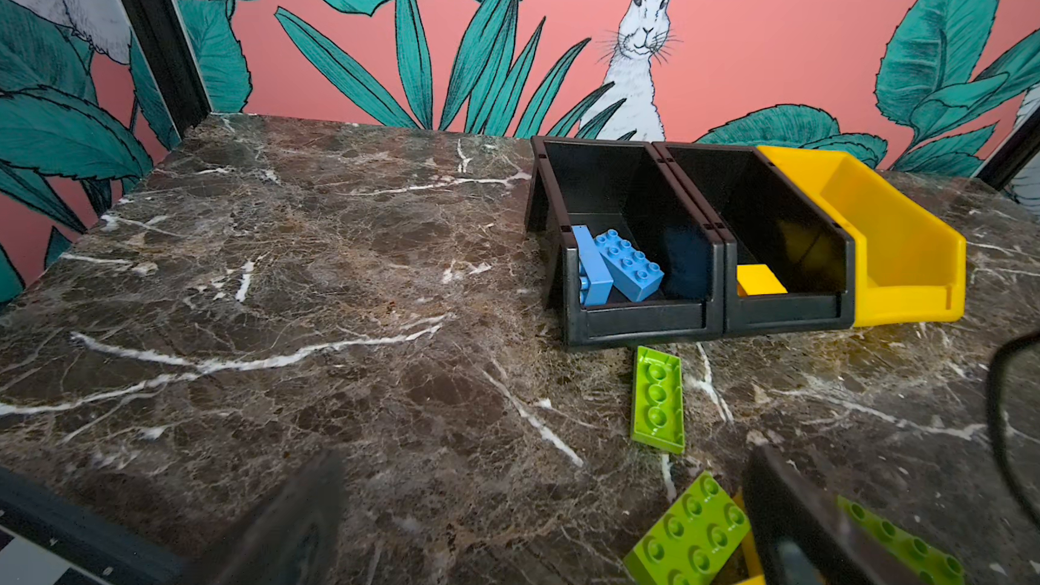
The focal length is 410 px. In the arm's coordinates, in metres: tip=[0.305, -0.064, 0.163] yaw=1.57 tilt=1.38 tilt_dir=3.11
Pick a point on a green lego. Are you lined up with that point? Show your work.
Green lego: at (940, 570)
Going straight down, the gripper lands: below the picture
Error right in the picture ≈ 0.244 m
Error up in the picture ≈ 0.026 m
Picture right, in the arm's axes = (cos(yaw), sin(yaw)) = (cos(1.57), sin(1.57)) = (0.001, 1.000)
Picture up, in the arm's axes = (-sin(yaw), cos(yaw)) = (-1.000, 0.001)
Move = error right · picture right + error up · picture up = 0.244 · (0.001, 1.000) + 0.026 · (-1.000, 0.001) = (-0.026, 0.244) m
Goal = tip + move = (0.305, -0.064) + (-0.026, 0.244) = (0.279, 0.180) m
Distance to move = √((-0.026)² + 0.244²) = 0.245 m
Lined up (within 0.02 m)? 0.245 ≥ 0.02, so no
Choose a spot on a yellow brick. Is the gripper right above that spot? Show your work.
Yellow brick: at (758, 280)
Going straight down, the gripper lands: below the picture
Error right in the picture ≈ 0.205 m
Error up in the picture ≈ 0.202 m
Picture right, in the arm's axes = (cos(yaw), sin(yaw)) = (cos(1.57), sin(1.57)) = (0.001, 1.000)
Picture up, in the arm's axes = (-sin(yaw), cos(yaw)) = (-1.000, 0.001)
Move = error right · picture right + error up · picture up = 0.205 · (0.001, 1.000) + 0.202 · (-1.000, 0.001) = (-0.202, 0.205) m
Goal = tip + move = (0.305, -0.064) + (-0.202, 0.205) = (0.103, 0.141) m
Distance to move = √((-0.202)² + 0.205²) = 0.288 m
Lined up (within 0.02 m)? 0.288 ≥ 0.02, so no
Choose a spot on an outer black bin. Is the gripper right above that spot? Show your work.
Outer black bin: at (605, 184)
Going straight down, the gripper lands: below the picture
Error right in the picture ≈ 0.087 m
Error up in the picture ≈ 0.310 m
Picture right, in the arm's axes = (cos(yaw), sin(yaw)) = (cos(1.57), sin(1.57)) = (0.001, 1.000)
Picture up, in the arm's axes = (-sin(yaw), cos(yaw)) = (-1.000, 0.001)
Move = error right · picture right + error up · picture up = 0.087 · (0.001, 1.000) + 0.310 · (-1.000, 0.001) = (-0.310, 0.087) m
Goal = tip + move = (0.305, -0.064) + (-0.310, 0.087) = (-0.005, 0.023) m
Distance to move = √((-0.310)² + 0.087²) = 0.322 m
Lined up (within 0.02 m)? 0.322 ≥ 0.02, so no
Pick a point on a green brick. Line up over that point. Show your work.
Green brick: at (681, 553)
Going straight down, the gripper lands: below the picture
Error right in the picture ≈ 0.093 m
Error up in the picture ≈ 0.026 m
Picture right, in the arm's axes = (cos(yaw), sin(yaw)) = (cos(1.57), sin(1.57)) = (0.001, 1.000)
Picture up, in the arm's axes = (-sin(yaw), cos(yaw)) = (-1.000, 0.001)
Move = error right · picture right + error up · picture up = 0.093 · (0.001, 1.000) + 0.026 · (-1.000, 0.001) = (-0.026, 0.093) m
Goal = tip + move = (0.305, -0.064) + (-0.026, 0.093) = (0.279, 0.029) m
Distance to move = √((-0.026)² + 0.093²) = 0.097 m
Lined up to begin with (within 0.02 m)? 0.097 ≥ 0.02, so no
